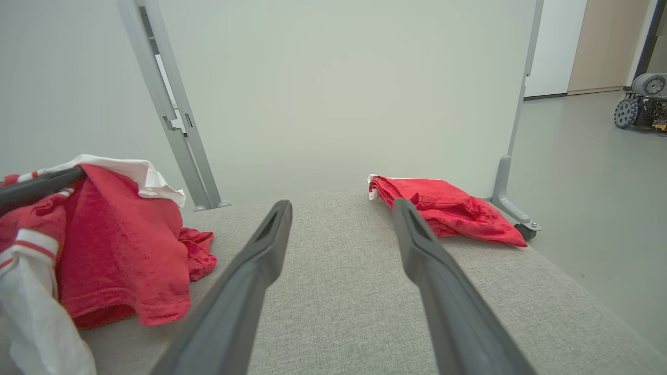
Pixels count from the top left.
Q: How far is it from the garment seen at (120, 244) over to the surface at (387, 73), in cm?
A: 68
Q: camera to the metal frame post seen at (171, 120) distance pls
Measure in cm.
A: 64
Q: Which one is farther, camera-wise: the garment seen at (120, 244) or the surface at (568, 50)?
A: surface at (568, 50)
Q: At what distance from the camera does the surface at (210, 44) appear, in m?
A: 0.59
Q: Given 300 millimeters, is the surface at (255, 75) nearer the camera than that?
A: no
